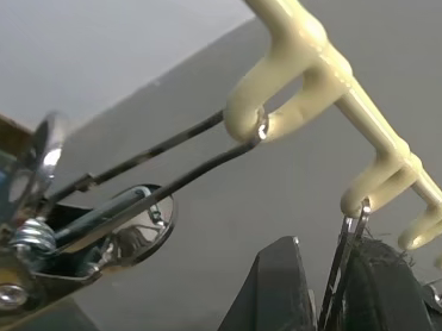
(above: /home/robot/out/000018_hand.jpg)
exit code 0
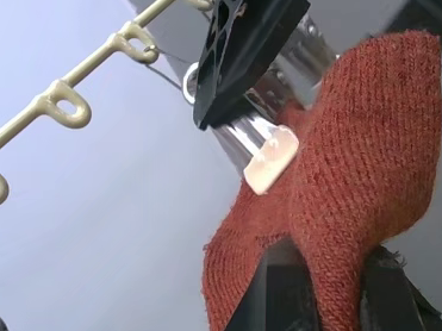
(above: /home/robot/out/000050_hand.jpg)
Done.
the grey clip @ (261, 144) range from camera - 14 cm
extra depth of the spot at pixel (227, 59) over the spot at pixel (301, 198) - 6 cm
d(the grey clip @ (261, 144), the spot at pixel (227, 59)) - 3 cm
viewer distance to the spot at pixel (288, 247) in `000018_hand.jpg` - 9 cm
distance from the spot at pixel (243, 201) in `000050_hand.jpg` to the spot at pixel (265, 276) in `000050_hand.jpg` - 6 cm
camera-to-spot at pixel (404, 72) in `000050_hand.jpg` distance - 8 cm
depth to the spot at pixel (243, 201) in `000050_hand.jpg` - 13 cm
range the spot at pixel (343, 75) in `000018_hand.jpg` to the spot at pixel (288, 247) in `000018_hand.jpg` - 4 cm
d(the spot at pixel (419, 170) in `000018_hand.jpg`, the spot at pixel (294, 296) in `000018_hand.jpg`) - 6 cm
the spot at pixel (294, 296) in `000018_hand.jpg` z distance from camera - 7 cm
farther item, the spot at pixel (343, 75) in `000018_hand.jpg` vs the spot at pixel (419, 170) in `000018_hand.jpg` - the spot at pixel (419, 170) in `000018_hand.jpg`
